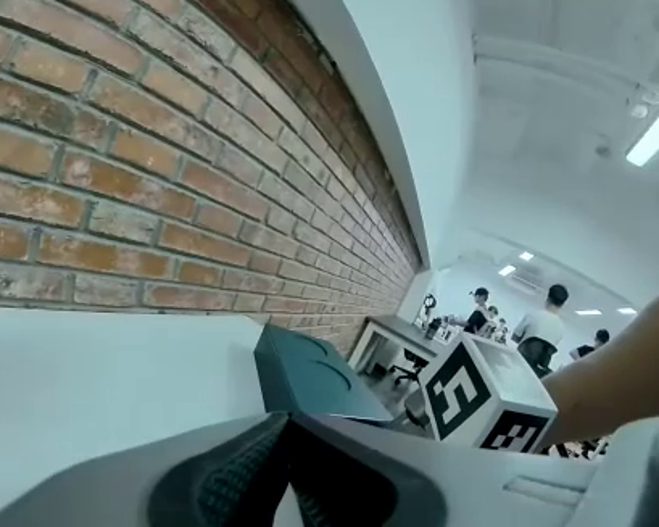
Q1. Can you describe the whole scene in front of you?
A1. I'm looking along a brick wall in a bright, white indoor space, with the dark tips of my gripper at the bottom of the view. A dark teal object sits on a white surface ahead, and to the right there's a cube with black-and-white patterns beside someone's bare arm. Several people, a desk and ceiling lights are visible farther back.

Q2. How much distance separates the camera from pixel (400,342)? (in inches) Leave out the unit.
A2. 63.5

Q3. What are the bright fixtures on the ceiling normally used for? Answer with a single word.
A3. Lighting

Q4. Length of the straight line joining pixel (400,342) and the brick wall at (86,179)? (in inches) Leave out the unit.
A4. 68.4

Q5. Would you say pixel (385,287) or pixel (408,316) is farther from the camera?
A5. pixel (408,316)

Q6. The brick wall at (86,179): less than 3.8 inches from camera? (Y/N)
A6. N

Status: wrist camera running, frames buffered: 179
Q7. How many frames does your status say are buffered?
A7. My status says 179 frames are buffered.

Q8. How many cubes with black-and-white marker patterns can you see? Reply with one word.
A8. One

